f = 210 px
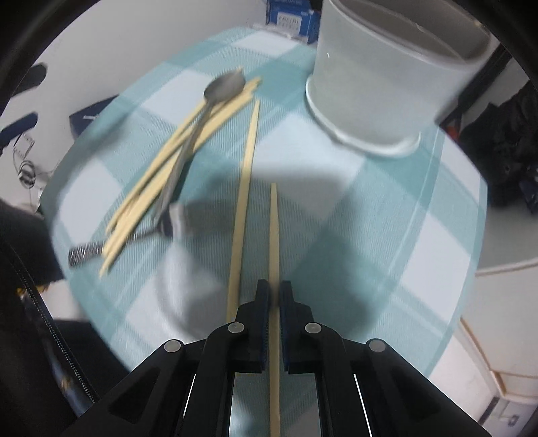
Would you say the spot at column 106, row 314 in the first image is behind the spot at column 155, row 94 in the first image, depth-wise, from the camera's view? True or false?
False.

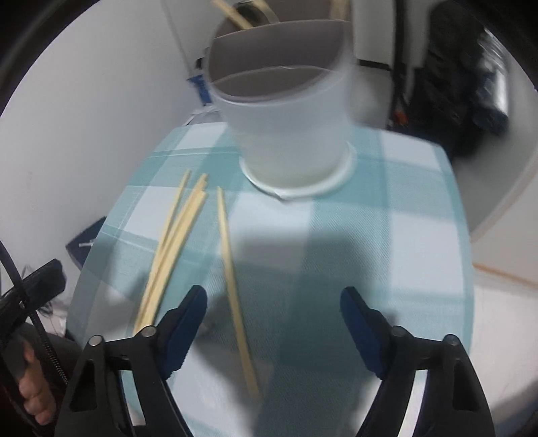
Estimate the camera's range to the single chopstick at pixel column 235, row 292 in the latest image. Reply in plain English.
Roughly 14.8 cm from the viewpoint.

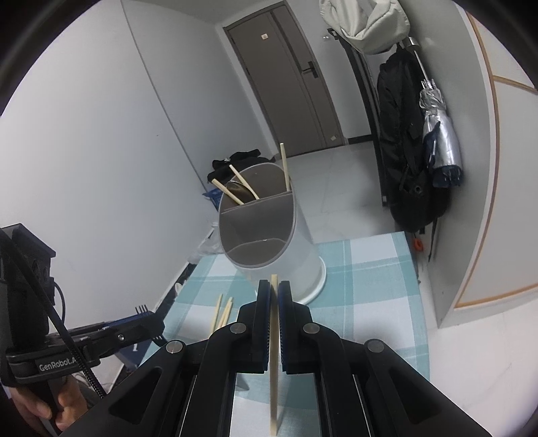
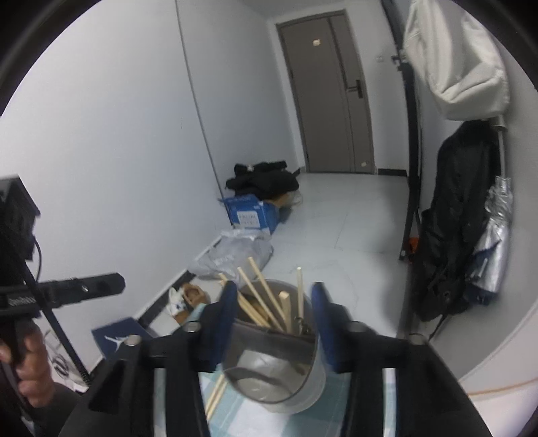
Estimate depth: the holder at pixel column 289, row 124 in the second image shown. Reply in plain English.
About 11.4 cm from the camera.

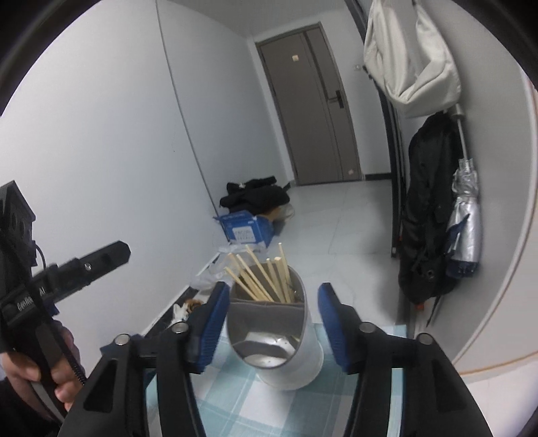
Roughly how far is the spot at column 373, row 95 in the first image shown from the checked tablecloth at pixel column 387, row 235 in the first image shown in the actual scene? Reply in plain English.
roughly 9.5 cm

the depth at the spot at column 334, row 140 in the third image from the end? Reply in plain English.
That's 223.3 cm.

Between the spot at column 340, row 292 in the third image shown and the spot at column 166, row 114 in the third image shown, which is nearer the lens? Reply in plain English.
The spot at column 340, row 292 in the third image shown, I think.

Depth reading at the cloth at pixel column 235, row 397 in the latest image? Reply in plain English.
About 25.3 cm.

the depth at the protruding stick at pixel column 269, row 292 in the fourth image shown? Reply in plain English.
20.0 cm, roughly.

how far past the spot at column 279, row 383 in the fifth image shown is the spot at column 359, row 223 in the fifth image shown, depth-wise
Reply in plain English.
120.2 cm farther.

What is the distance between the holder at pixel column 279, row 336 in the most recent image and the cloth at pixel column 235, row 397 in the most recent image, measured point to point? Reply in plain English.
15.1 cm

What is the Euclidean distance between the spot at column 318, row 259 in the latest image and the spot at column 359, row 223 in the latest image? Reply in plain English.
47.9 cm or so.

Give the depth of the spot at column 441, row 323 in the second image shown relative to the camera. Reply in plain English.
That's 10.5 cm.

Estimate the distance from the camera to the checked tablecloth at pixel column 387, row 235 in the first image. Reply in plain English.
About 13.5 cm.

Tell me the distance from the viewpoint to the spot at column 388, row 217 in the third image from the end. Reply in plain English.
Somewhere near 96.1 cm.

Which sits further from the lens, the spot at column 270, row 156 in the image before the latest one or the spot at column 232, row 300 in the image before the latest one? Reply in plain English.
Looks like the spot at column 270, row 156 in the image before the latest one.

